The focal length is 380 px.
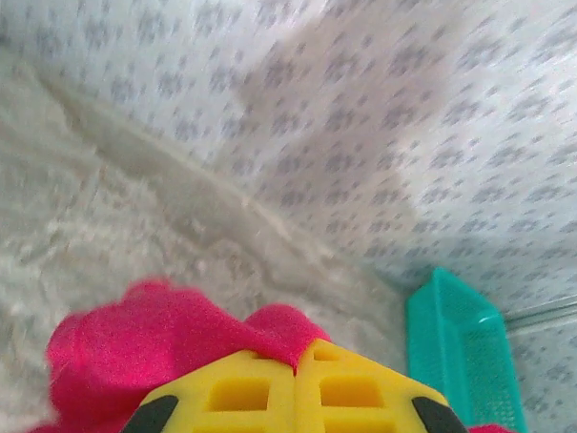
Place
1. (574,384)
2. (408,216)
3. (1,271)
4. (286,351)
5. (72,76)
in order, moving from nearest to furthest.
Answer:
(286,351) < (1,271) < (72,76) < (408,216) < (574,384)

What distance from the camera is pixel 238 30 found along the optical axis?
49.0 centimetres

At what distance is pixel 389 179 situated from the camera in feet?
2.13

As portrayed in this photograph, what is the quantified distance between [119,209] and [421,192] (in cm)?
49.5

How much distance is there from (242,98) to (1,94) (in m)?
0.33

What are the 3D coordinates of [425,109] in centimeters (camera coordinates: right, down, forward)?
(19.8, -15.5, 53.8)

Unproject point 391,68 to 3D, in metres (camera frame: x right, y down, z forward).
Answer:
(0.138, -0.199, 0.500)

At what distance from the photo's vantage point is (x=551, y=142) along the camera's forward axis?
1.796 feet

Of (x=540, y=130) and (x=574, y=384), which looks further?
(x=574, y=384)

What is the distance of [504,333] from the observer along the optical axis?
0.85 metres

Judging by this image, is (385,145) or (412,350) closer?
(385,145)

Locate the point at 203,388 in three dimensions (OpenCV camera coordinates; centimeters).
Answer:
(-1.5, 3.1, 6.6)

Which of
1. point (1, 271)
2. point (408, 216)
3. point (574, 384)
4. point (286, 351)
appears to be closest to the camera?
point (286, 351)

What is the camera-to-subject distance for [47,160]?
502 millimetres

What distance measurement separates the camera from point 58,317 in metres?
0.43

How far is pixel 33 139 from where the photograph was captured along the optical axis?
504 mm

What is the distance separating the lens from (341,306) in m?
0.73

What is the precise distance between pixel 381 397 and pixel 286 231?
26.00 inches

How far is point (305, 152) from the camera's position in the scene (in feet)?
2.08

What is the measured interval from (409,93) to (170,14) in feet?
1.12

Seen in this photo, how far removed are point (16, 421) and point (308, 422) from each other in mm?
451

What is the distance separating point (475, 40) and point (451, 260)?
18.88 inches

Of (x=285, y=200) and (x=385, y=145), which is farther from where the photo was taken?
(x=285, y=200)
